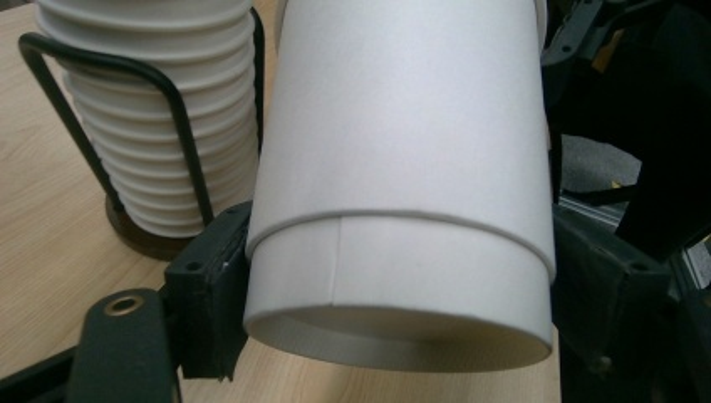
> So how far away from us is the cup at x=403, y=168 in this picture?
2.3 inches
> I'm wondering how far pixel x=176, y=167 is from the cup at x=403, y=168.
6.3 inches
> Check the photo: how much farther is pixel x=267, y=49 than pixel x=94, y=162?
9.0 inches
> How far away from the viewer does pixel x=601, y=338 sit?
2.7 inches
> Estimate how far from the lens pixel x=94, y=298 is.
7.9 inches
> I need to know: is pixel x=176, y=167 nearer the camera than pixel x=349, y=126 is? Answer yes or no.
No
